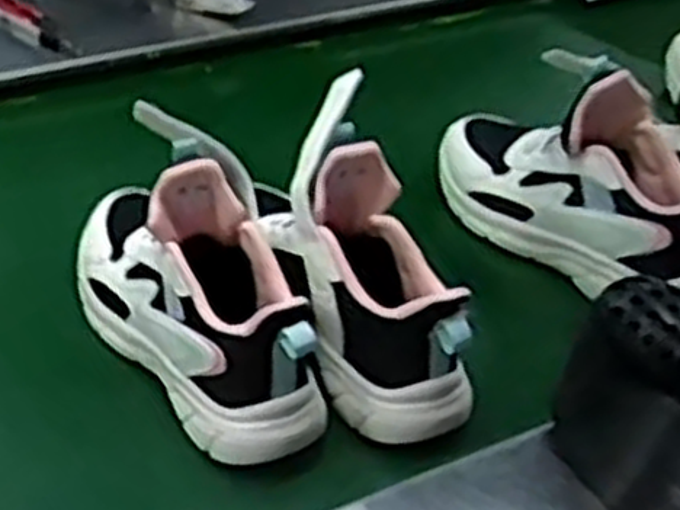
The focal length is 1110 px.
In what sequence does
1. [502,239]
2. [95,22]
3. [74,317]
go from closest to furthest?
[74,317]
[502,239]
[95,22]

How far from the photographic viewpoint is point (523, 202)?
2.852 ft

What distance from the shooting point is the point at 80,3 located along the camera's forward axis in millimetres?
1178

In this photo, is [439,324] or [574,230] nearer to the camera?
[439,324]

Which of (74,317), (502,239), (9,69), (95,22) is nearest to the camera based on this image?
(74,317)

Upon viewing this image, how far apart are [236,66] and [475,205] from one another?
0.34m

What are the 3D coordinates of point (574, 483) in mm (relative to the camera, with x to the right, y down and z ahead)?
(139, 135, 661)

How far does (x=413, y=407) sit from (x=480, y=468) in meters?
0.06

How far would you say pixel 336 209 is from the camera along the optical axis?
0.74 m

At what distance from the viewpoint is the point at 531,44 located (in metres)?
1.26

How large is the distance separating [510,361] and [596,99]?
8.52 inches

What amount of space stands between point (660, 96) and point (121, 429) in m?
0.71

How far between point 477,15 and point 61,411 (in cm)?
76.7

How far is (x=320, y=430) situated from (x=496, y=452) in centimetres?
10.6

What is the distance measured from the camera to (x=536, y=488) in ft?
2.12

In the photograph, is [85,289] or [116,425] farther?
[85,289]

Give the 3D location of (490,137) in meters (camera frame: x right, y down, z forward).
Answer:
(0.123, -0.096, 0.928)

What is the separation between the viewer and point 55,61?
104.6cm

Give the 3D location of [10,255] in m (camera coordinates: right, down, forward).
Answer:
(-0.250, 0.000, 0.829)

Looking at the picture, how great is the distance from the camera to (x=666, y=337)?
0.58 meters

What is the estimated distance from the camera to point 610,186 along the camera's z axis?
0.82 m

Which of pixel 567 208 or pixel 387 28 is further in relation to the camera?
pixel 387 28

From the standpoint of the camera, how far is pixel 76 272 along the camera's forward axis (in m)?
0.80
